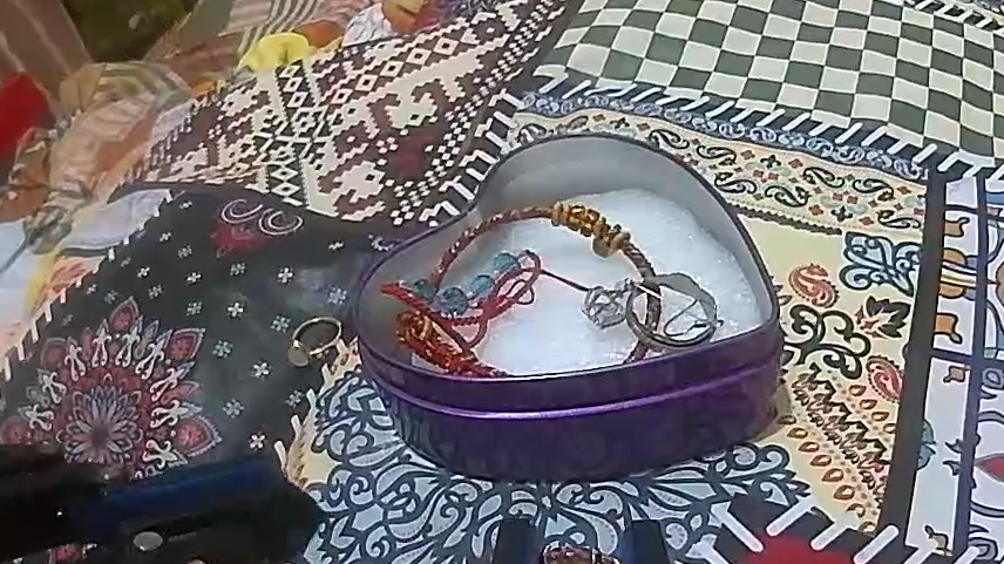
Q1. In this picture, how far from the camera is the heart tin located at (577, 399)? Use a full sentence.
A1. Seen from the camera, the heart tin located at (577, 399) lies at a depth of 0.152 m.

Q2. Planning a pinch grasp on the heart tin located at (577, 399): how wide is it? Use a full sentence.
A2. A grasp on the heart tin located at (577, 399) requires a jaw opening of about 0.095 m.

